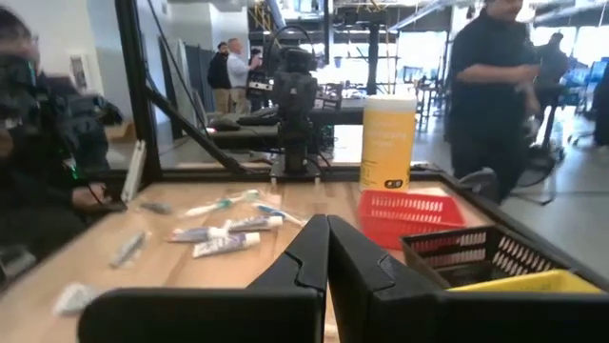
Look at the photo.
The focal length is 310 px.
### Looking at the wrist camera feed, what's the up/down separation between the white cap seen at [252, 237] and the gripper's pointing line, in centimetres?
Down: 20.4 cm

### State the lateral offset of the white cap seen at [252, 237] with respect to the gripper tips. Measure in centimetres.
Left: 8.8 cm

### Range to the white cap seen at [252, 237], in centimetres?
Around 47.7 cm

